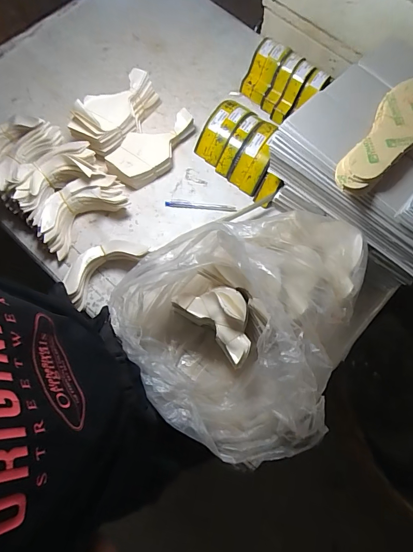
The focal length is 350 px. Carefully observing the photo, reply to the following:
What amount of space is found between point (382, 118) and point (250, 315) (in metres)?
0.377

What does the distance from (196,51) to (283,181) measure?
0.476m

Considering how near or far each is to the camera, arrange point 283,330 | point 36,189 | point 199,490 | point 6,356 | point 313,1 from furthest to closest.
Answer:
point 199,490 > point 313,1 > point 36,189 > point 283,330 > point 6,356

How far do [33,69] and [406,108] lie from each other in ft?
2.672

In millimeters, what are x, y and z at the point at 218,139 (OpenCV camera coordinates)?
(25, -288, 743)

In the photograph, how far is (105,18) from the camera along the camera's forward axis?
3.001 feet

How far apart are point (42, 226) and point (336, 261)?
1.687ft

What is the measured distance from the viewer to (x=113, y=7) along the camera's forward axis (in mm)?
915

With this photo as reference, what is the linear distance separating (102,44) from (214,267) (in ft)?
2.288

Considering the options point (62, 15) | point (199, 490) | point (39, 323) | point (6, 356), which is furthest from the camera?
point (199, 490)

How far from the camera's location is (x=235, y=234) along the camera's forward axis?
1.624ft

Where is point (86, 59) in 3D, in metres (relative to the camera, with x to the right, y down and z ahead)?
(-0.297, -0.536, 0.874)

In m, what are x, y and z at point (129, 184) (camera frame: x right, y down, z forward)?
(-0.155, -0.186, 0.716)

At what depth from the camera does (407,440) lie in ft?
4.131

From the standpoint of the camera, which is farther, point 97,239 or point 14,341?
point 97,239

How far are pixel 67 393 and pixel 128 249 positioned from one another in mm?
339

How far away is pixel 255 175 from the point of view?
0.711 meters

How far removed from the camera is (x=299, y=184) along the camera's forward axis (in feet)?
2.063

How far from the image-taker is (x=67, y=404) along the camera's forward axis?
329mm

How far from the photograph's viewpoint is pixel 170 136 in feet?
2.415

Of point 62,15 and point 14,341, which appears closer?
point 14,341

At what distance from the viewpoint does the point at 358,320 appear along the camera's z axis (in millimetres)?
657
